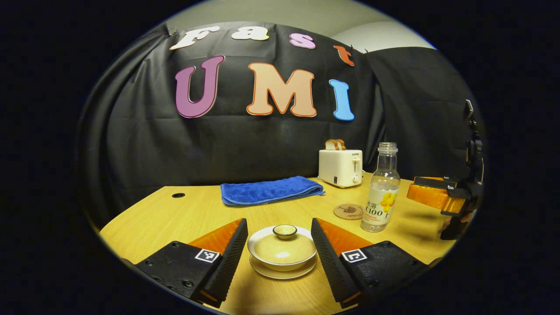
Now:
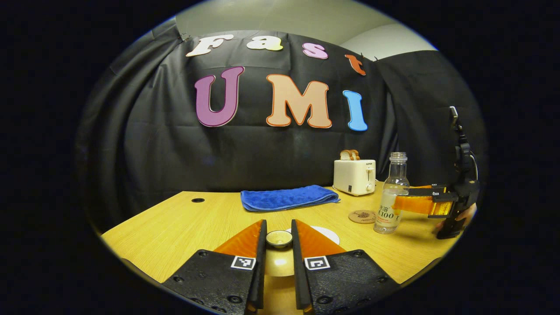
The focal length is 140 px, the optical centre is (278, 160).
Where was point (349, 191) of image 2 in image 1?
[334, 183]
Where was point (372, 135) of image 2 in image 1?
[359, 125]
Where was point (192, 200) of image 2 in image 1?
[173, 195]
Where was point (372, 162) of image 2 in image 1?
[359, 152]
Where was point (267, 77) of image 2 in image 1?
[249, 65]
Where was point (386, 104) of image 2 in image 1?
[374, 95]
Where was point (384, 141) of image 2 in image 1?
[371, 131]
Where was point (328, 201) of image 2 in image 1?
[312, 194]
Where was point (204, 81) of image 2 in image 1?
[184, 72]
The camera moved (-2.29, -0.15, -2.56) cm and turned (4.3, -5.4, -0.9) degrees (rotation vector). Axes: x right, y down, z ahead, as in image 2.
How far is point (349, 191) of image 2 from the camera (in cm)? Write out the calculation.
Match in image 1: (334, 183)
Lens distortion: too large to triangulate
Depth ≈ 50.9 cm
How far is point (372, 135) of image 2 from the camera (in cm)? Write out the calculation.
Match in image 1: (359, 125)
Lens distortion: too large to triangulate
Depth ≈ 68.6 cm
